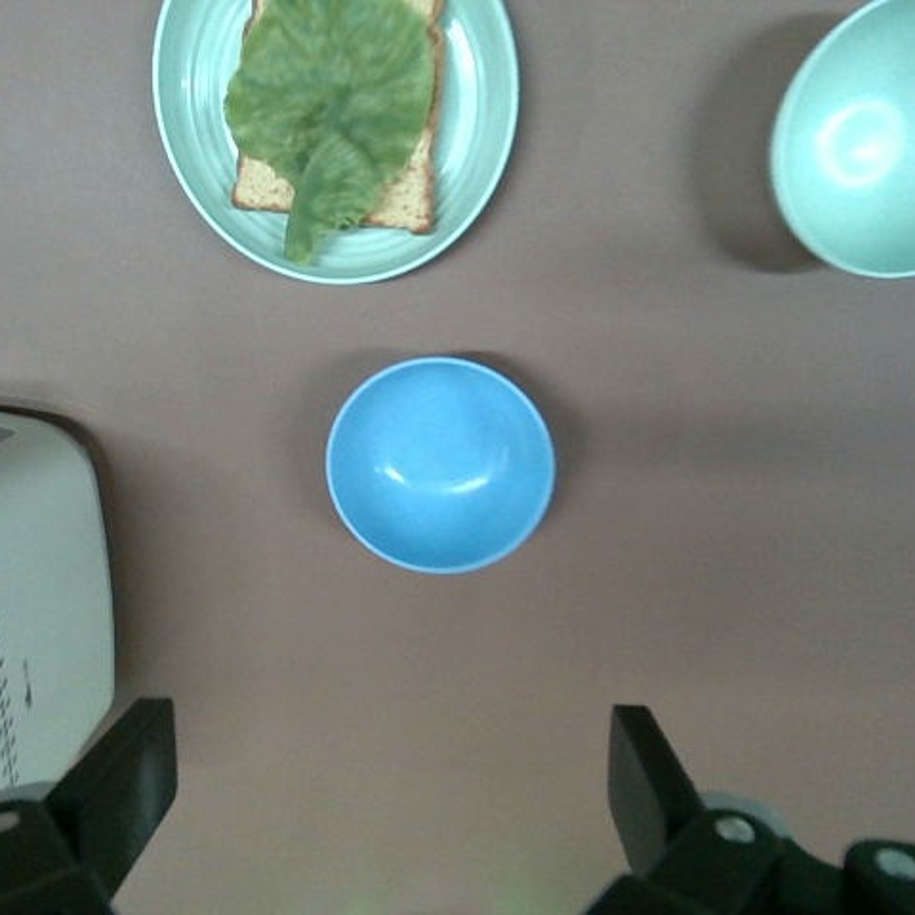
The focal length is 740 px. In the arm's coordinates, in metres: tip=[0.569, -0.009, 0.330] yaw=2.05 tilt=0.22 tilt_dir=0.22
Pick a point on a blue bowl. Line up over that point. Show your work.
Blue bowl: pixel (441, 448)
Where the gripper would land: (453, 412)
Offset right in the image ≈ -0.008 m
Offset up in the image ≈ -0.024 m
Image right, in the arm's axes = (cos(yaw), sin(yaw)) = (cos(2.05), sin(2.05)) = (-0.461, 0.887)
Image up, in the arm's axes = (-sin(yaw), cos(yaw)) = (-0.887, -0.461)
Move = offset right × image right + offset up × image up = -0.008 × (-0.461, 0.887) + (-0.024) × (-0.887, -0.461) = (0.025, 0.004) m
Goal = tip + move = (0.569, -0.009) + (0.025, 0.004) = (0.594, -0.005) m
Length of the move = √(0.025² + 0.004²) = 0.025 m
Already lined up (within 0.02 m)? 0.025 ≥ 0.02, so no
